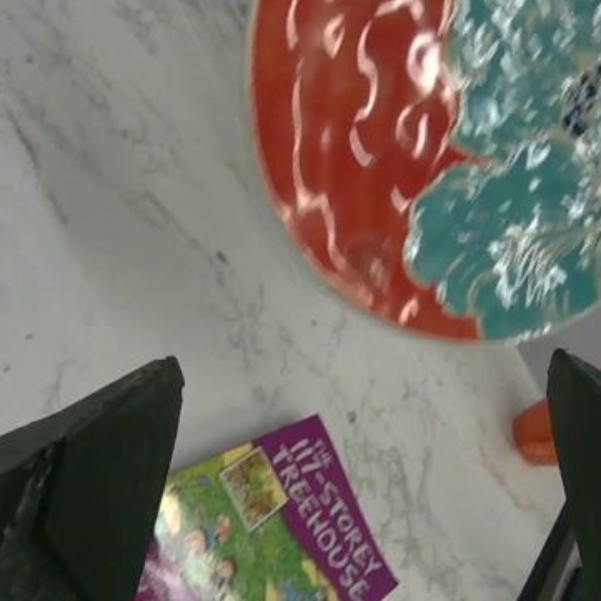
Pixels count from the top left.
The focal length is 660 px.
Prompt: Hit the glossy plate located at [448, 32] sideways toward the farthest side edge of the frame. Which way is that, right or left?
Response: Left.

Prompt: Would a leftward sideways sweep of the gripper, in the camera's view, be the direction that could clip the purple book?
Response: Yes.

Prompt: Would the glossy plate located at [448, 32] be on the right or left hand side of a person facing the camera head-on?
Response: Left.

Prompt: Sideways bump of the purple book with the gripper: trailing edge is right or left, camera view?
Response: Right.

